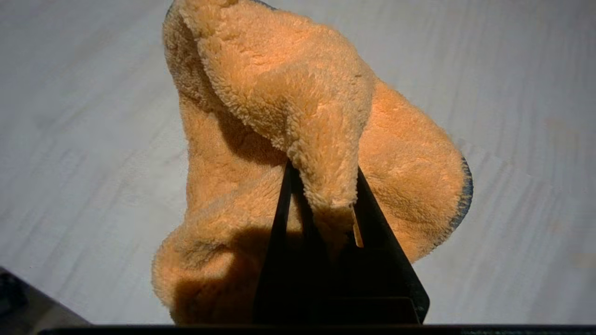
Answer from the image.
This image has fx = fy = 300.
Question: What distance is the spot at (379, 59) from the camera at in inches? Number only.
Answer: 8.1

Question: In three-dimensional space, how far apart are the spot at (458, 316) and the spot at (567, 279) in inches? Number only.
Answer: 2.8

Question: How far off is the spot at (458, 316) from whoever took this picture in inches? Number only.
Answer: 6.4

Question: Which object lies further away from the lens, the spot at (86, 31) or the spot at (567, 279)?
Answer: spot at (86, 31)

